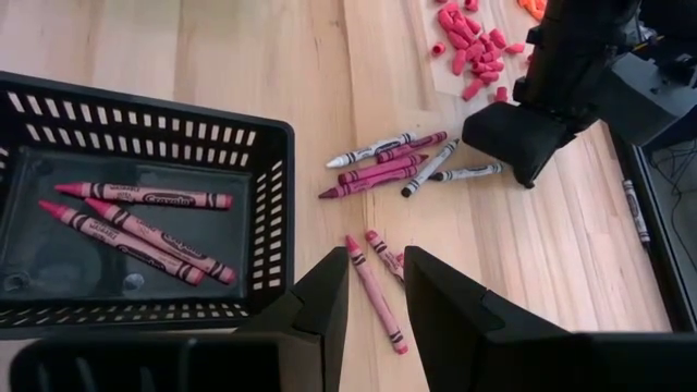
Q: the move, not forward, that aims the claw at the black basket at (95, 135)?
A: left by 14.9 cm, then up by 2.1 cm
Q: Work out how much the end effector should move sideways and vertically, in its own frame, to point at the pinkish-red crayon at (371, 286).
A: right by 0.8 cm, then down by 9.4 cm
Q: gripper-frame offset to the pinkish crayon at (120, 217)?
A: left by 13.7 cm, then down by 2.3 cm, then forward by 8.4 cm
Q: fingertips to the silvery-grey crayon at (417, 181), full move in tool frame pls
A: right by 4.9 cm, then down by 3.5 cm, then forward by 18.7 cm
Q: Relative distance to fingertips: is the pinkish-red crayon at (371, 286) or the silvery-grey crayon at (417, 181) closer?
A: the pinkish-red crayon
